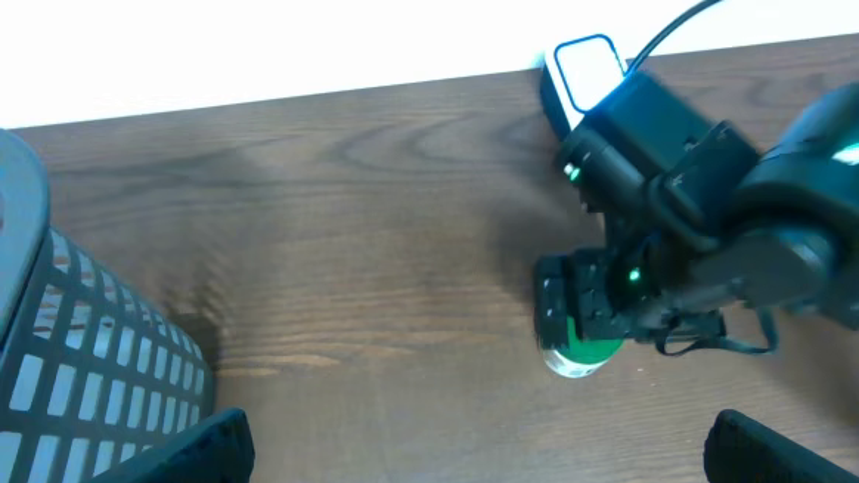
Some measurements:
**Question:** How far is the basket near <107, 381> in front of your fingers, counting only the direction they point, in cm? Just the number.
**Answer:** 15.7

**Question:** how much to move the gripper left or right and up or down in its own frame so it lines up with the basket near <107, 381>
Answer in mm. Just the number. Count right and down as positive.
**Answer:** -224, 118

